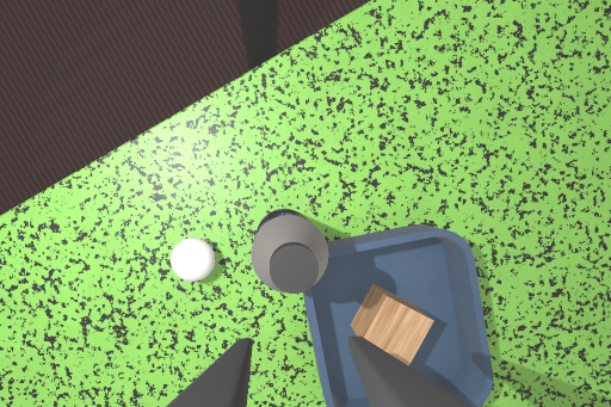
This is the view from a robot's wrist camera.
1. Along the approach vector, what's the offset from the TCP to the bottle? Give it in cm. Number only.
7.6
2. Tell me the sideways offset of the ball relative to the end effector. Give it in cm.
8.6 left
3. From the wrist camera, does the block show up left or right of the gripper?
right
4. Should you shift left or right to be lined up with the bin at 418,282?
right
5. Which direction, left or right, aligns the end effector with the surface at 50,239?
left
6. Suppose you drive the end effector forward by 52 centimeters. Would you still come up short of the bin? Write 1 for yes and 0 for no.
0
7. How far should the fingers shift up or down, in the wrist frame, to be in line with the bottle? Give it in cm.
1.9 up
